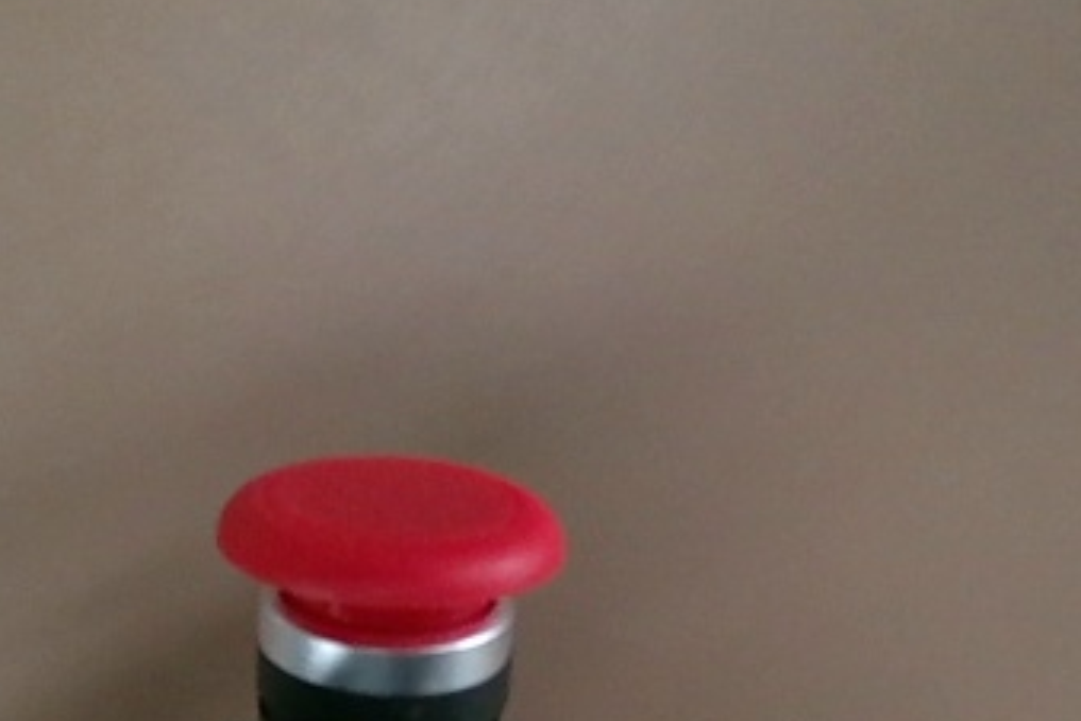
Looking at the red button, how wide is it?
4.3 centimetres.

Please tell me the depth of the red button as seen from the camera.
14.7 centimetres.

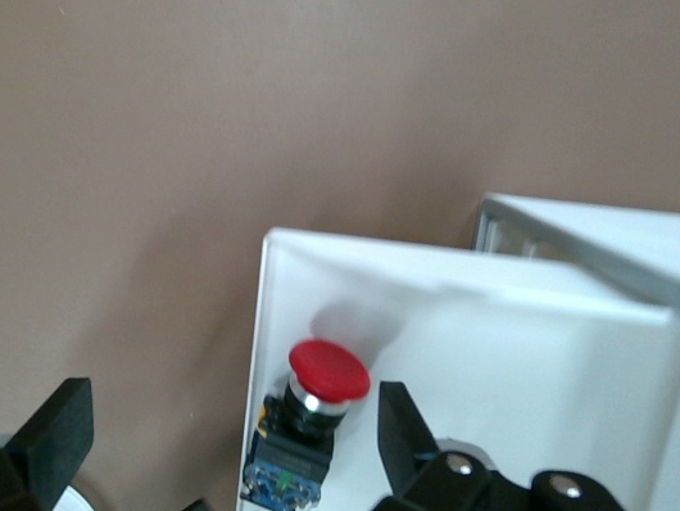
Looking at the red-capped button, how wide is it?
3.6 centimetres.

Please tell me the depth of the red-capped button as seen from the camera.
20.9 centimetres.

